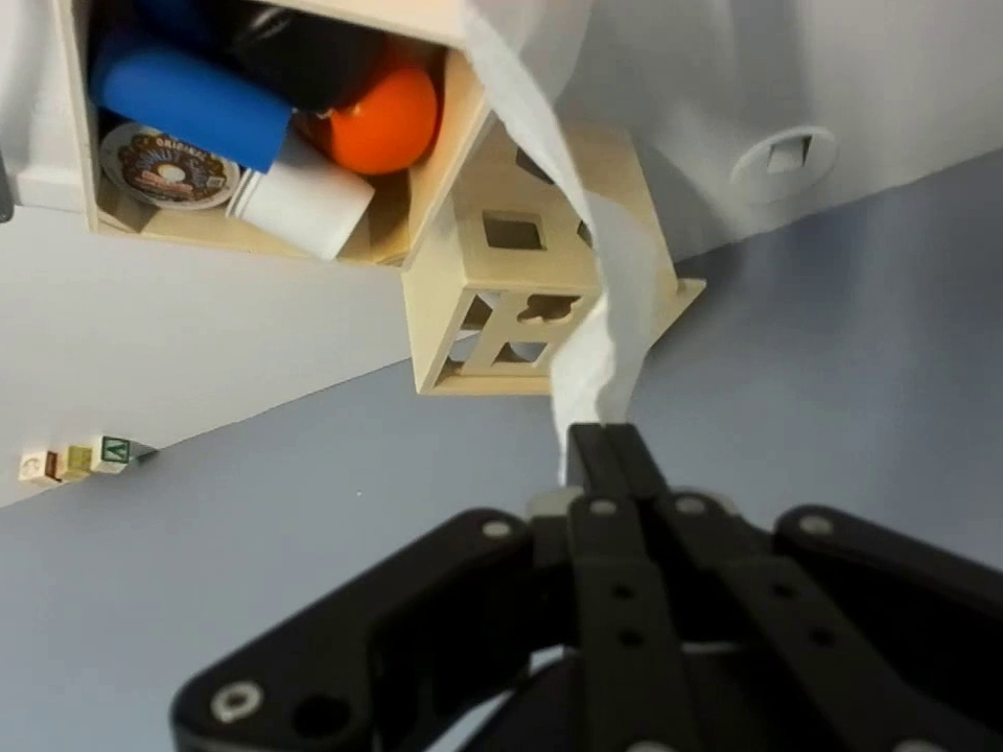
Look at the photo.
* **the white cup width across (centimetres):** 4
